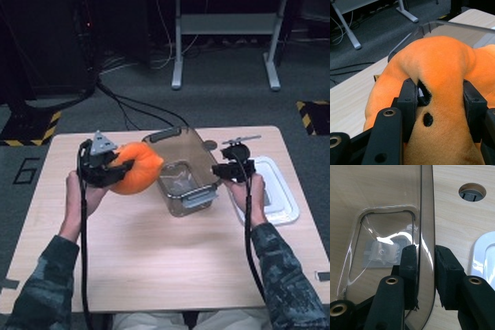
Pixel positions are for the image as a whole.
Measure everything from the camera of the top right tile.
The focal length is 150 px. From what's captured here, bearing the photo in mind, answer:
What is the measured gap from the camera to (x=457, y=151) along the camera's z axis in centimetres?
6.5

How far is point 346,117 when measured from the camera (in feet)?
1.194

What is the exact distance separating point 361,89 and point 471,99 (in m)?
0.378

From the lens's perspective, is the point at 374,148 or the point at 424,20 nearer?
the point at 374,148

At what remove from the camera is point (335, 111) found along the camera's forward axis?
0.381 meters

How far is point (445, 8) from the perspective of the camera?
1978mm

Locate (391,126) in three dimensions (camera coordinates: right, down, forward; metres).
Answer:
(-0.008, 0.018, 0.061)

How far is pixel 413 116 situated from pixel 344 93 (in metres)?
0.388

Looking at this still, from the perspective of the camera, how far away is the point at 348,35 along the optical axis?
5.943 ft

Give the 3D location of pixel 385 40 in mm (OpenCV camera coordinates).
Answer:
(-293, -475, 1700)

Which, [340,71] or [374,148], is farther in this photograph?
[340,71]

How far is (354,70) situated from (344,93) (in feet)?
3.651

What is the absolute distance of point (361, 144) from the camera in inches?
2.62

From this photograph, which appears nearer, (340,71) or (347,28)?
(340,71)

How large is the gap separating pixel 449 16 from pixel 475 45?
5.336ft

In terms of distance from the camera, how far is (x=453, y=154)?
6.5 centimetres

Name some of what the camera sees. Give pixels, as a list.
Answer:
- plush toy (442,69)

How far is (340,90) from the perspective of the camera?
16.73 inches
